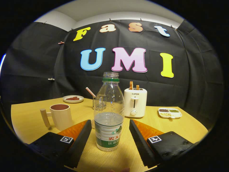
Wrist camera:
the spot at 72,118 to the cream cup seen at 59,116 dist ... 0.137 metres
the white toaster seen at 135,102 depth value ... 0.370 metres
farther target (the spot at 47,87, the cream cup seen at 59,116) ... the spot at 47,87
